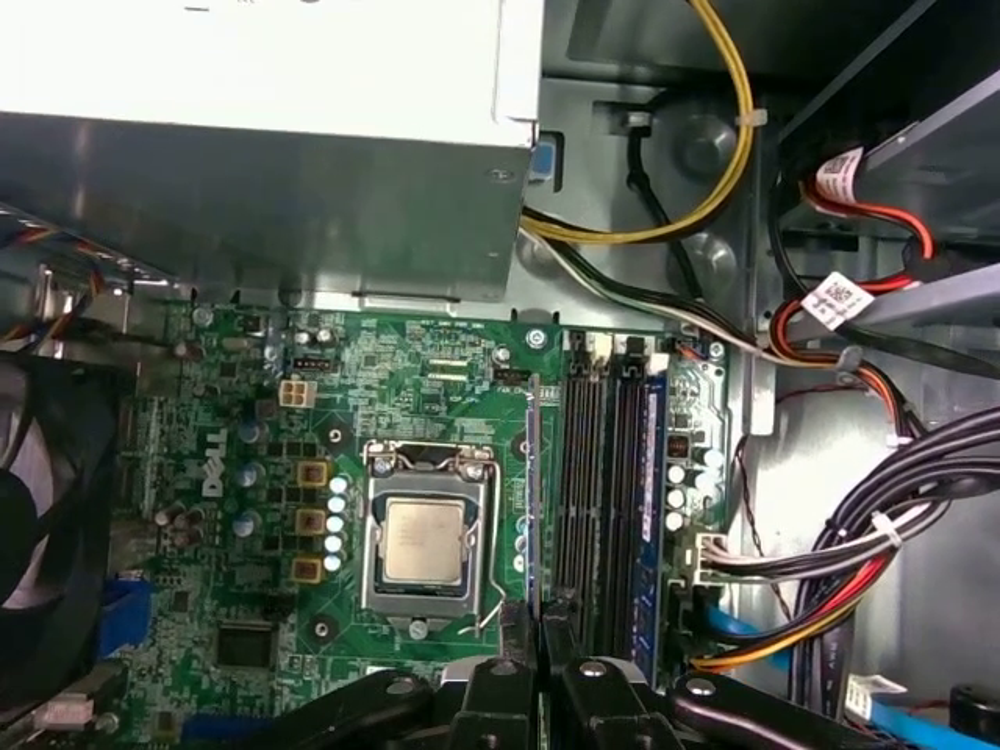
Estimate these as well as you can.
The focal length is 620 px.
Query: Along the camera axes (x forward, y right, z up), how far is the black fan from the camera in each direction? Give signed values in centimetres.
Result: (17.1, -12.3, -0.6)
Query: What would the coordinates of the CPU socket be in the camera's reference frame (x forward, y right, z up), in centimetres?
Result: (23.8, -2.5, -4.1)
